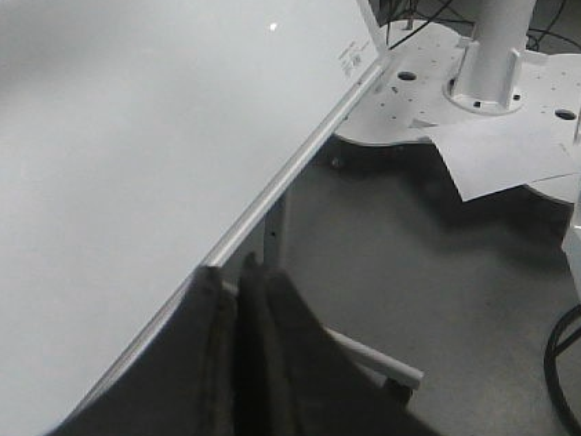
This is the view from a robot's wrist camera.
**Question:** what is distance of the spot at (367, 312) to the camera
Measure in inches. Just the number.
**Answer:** 63.8

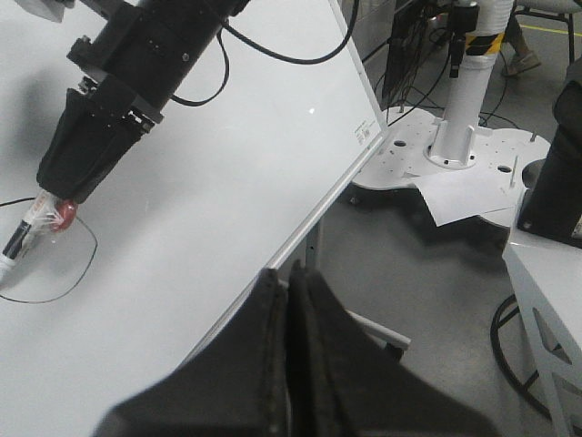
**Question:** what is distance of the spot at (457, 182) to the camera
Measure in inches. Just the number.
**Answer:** 78.0

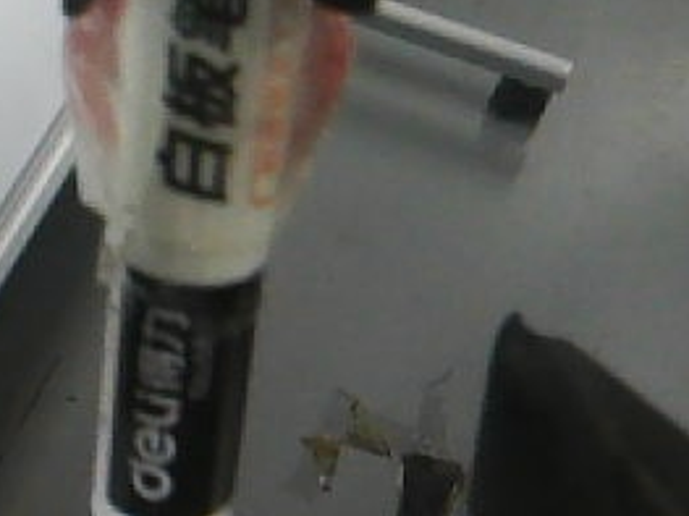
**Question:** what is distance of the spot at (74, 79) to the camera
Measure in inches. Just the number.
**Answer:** 4.5

